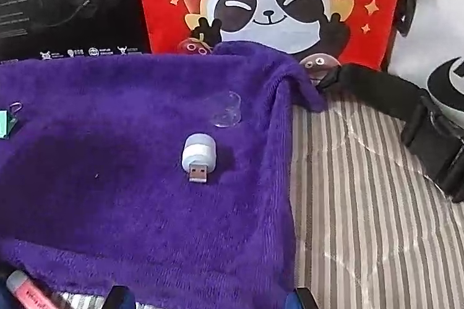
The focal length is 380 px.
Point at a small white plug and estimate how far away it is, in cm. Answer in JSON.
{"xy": [201, 149], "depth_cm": 25.7}
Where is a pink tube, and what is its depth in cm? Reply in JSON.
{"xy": [25, 291], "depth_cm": 21.2}
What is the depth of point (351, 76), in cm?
30.6
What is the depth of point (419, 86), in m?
0.292
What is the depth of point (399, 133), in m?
0.295
